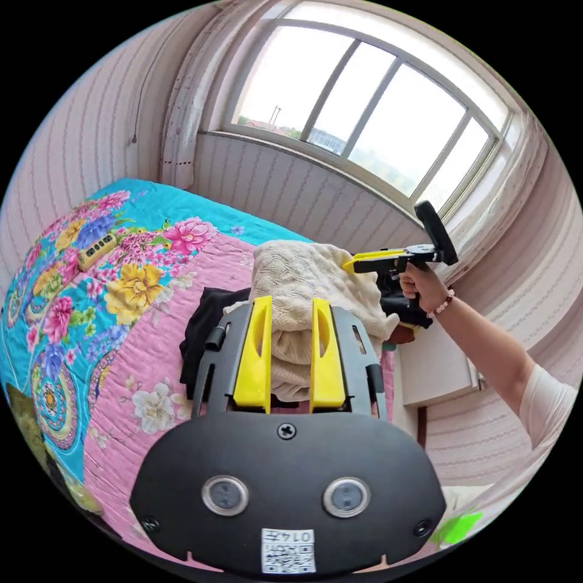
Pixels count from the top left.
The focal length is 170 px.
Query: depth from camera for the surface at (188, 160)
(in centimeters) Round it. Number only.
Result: 102
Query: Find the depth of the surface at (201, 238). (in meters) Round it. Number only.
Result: 0.64
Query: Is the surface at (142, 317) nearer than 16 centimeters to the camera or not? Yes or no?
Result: No
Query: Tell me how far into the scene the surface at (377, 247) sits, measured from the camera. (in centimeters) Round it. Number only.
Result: 135
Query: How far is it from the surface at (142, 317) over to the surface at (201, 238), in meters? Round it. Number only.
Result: 0.40
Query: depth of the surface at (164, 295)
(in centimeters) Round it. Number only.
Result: 45
